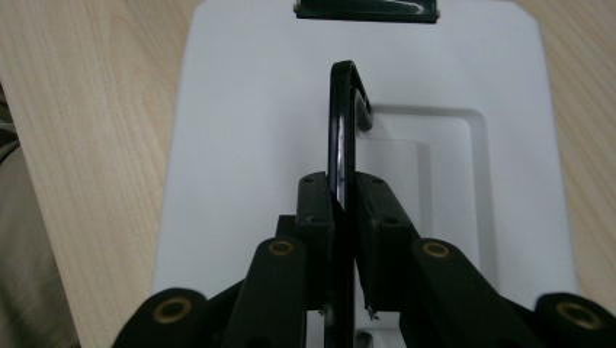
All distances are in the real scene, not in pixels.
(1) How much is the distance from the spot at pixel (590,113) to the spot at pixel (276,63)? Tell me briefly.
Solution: Roughly 17.7cm in a straight line.
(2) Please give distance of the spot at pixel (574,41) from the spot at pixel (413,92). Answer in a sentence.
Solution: My estimate is 11.0cm.
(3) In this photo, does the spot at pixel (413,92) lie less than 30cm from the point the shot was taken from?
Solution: Yep.
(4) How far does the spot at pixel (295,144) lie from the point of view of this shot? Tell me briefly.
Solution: Maybe 15.7cm.
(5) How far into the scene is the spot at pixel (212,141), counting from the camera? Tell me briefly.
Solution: 15.7cm, roughly.
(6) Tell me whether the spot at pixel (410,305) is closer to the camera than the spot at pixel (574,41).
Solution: Yep.
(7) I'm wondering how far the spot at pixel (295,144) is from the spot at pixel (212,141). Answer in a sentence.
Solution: I get 4.1cm.
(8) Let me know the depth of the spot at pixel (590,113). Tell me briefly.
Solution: Maybe 17.6cm.
